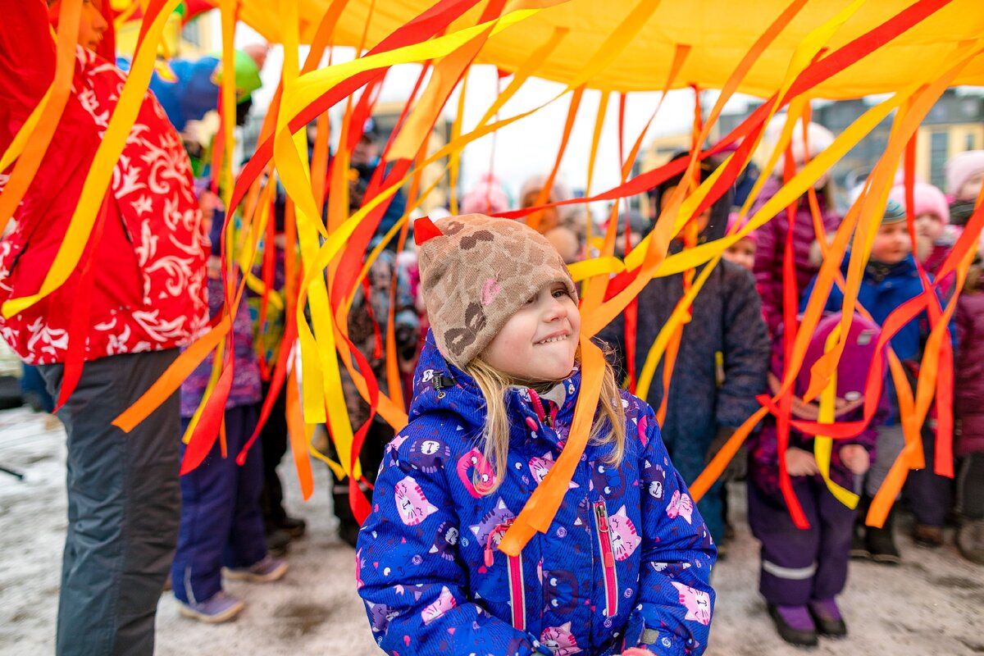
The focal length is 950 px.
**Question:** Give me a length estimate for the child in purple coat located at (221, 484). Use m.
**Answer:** 1.01 m or so.

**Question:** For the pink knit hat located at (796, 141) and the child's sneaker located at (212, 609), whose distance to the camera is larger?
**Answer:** The pink knit hat is the farther one.

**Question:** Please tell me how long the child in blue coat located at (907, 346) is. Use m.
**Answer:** Estimated 1.01 m.

